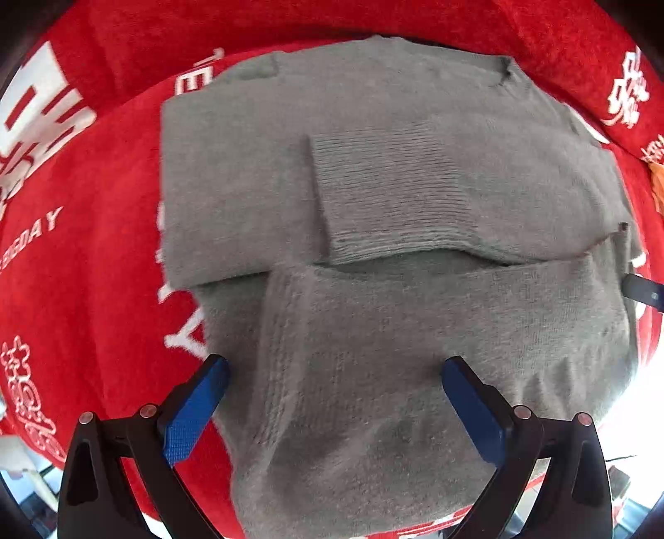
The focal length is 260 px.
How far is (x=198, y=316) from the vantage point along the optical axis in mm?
133

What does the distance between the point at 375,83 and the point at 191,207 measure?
14.9 cm

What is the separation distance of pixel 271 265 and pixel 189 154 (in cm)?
9.5

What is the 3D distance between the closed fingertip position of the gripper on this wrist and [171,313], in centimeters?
10.2

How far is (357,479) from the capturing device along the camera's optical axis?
0.11 meters

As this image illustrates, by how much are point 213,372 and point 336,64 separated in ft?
0.71

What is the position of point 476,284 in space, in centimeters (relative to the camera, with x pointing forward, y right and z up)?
(12.0, 7.5, -0.1)

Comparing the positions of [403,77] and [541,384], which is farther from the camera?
[403,77]

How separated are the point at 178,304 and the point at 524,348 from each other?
0.21 metres

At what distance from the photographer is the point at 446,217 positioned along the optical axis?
0.11 m

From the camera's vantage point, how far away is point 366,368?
114mm

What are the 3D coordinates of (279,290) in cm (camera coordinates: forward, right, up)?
(11.7, -2.5, -0.4)

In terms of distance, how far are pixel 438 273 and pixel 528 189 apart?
9.2 cm

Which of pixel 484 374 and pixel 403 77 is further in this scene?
pixel 403 77

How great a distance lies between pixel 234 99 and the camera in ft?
0.43

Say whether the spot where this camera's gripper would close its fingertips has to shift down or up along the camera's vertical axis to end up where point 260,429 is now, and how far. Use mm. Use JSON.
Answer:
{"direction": "down", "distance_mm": 39}

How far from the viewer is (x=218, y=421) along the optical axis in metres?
0.12

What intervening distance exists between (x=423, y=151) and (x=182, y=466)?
0.27 m

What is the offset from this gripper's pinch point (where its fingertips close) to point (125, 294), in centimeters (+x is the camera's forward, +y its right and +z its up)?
(0.9, -15.1, 2.6)

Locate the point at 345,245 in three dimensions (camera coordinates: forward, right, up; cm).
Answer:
(11.2, 0.5, 1.7)

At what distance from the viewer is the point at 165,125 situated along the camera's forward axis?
5.07 inches

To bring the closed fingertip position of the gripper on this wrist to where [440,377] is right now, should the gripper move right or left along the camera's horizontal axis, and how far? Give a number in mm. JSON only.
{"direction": "right", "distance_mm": 53}

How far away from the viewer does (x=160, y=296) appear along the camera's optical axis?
137mm

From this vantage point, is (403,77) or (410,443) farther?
(403,77)

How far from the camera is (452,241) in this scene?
114 millimetres
